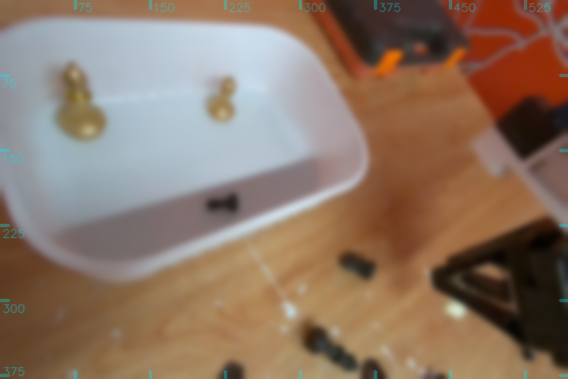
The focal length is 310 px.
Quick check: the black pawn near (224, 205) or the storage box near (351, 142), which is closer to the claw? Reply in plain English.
Pretty sure it's the black pawn.
